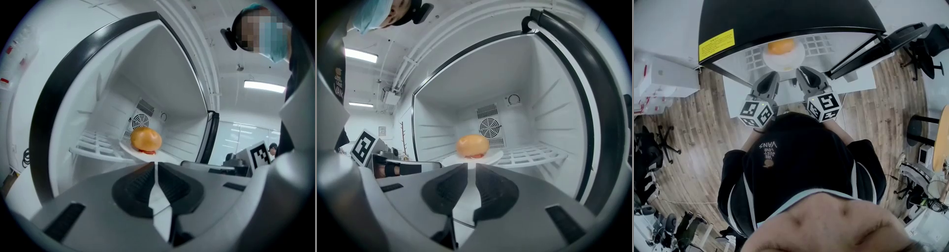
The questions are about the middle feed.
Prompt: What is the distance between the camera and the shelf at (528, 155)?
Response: Roughly 0.137 m

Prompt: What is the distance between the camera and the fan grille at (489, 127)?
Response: Roughly 0.309 m

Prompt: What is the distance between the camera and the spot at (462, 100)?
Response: Roughly 0.312 m

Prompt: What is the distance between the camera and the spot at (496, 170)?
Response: Roughly 0.082 m

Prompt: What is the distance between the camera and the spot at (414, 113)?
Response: Roughly 0.210 m

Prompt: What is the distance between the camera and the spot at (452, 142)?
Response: Roughly 0.342 m

